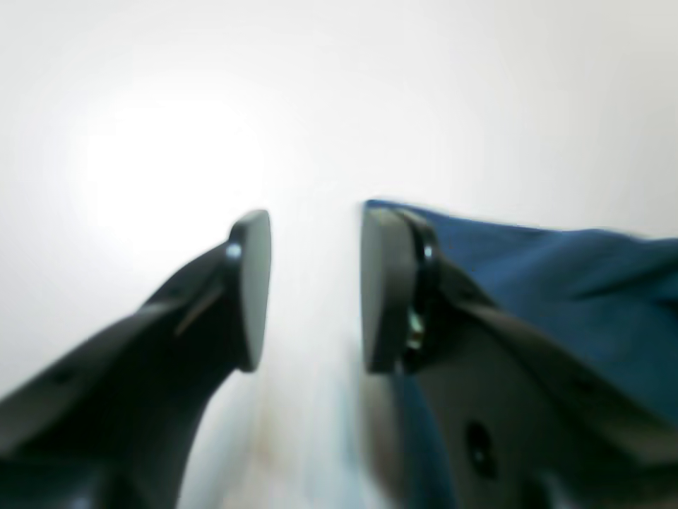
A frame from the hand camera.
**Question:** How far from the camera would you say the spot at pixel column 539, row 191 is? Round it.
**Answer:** approx. 23 centimetres

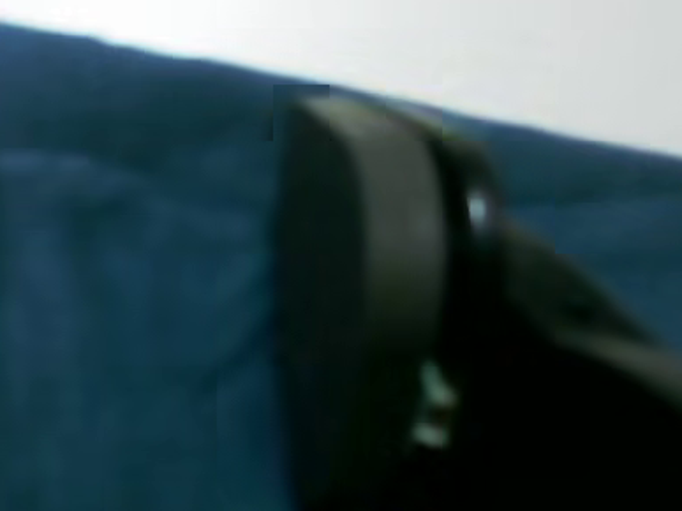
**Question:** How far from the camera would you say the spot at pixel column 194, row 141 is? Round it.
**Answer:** approx. 13 centimetres

